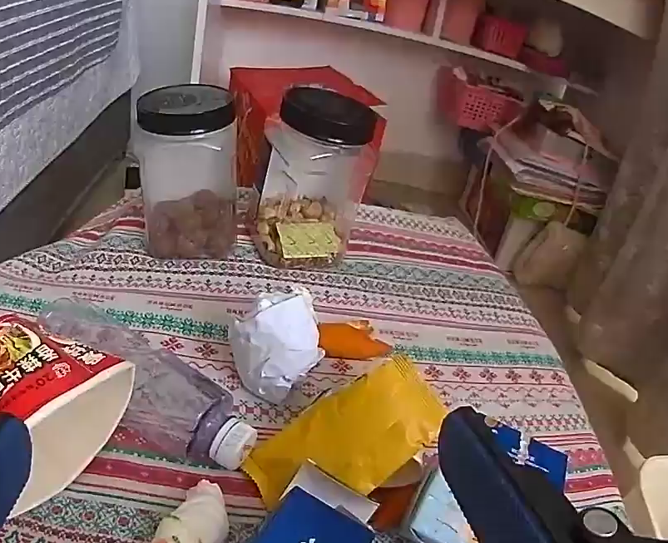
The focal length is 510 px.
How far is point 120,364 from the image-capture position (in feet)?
0.925

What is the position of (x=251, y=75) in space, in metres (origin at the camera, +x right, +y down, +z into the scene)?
(-0.173, -0.444, 1.088)

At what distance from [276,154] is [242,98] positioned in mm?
628

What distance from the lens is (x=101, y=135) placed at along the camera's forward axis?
0.991 meters

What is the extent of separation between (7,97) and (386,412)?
0.609 meters

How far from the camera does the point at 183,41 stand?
116.7cm

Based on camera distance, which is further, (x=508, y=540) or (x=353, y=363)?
(x=353, y=363)

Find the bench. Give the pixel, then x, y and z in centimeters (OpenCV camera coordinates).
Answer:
[454, 259], at (15.1, -1.5, 62.7)

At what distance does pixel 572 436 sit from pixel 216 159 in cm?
41.5

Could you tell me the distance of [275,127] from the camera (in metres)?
0.475

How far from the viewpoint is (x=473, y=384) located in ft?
1.486

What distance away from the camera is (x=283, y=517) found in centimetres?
25.9

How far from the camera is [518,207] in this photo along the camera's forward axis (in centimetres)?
109.5

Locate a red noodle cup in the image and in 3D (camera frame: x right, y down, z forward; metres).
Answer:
(30, 392), at (-0.160, 0.066, 0.235)

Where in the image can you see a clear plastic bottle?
(146, 383)

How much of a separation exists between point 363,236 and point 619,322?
60.1 cm

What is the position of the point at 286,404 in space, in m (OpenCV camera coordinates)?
(-0.035, 0.103, 0.386)

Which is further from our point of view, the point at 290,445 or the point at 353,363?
the point at 353,363

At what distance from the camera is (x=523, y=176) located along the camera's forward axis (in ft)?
3.359

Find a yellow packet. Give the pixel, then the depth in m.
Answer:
(354, 433), 0.308 m

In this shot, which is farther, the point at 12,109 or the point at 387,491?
the point at 12,109
